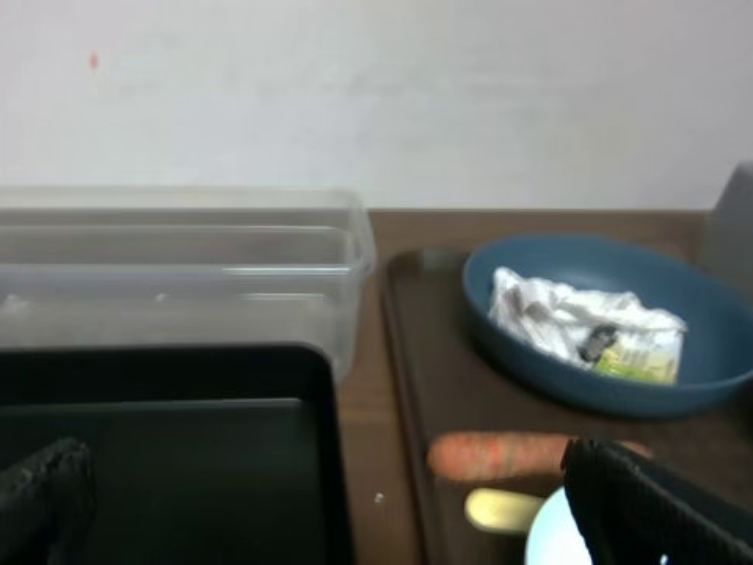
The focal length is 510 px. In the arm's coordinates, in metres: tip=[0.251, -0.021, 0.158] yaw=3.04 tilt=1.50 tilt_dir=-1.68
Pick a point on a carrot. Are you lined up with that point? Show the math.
Carrot: at (471, 455)
Going straight down, the gripper lands: below the image
Offset right in the image ≈ 0.086 m
Offset up in the image ≈ 0.129 m
Image right, in the arm's axes = (cos(yaw), sin(yaw)) = (cos(3.04), sin(3.04)) = (-0.995, 0.101)
Image up, in the arm's axes = (-sin(yaw), cos(yaw)) = (-0.101, -0.995)
Move = offset right · image right + offset up · image up = 0.086 · (-0.995, 0.101) + 0.129 · (-0.101, -0.995) = (-0.099, -0.120) m
Target = tip + move = (0.251, -0.021) + (-0.099, -0.120) = (0.152, -0.141) m
Distance to move = √((-0.099)² + (-0.120)²) = 0.156 m
Lined up (within 0.02 m)? 0.156 ≥ 0.02, so no
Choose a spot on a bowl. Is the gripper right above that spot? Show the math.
Bowl: at (596, 264)
Going straight down, the gripper lands: below the image
Offset right in the image ≈ 0.244 m
Offset up in the image ≈ 0.329 m
Image right, in the arm's axes = (cos(yaw), sin(yaw)) = (cos(3.04), sin(3.04)) = (-0.995, 0.101)
Image up, in the arm's axes = (-sin(yaw), cos(yaw)) = (-0.101, -0.995)
Move = offset right · image right + offset up · image up = 0.244 · (-0.995, 0.101) + 0.329 · (-0.101, -0.995) = (-0.276, -0.303) m
Target = tip + move = (0.251, -0.021) + (-0.276, -0.303) = (-0.025, -0.324) m
Distance to move = √((-0.276)² + (-0.303)²) = 0.410 m
Lined up (within 0.02 m)? 0.410 ≥ 0.02, so no
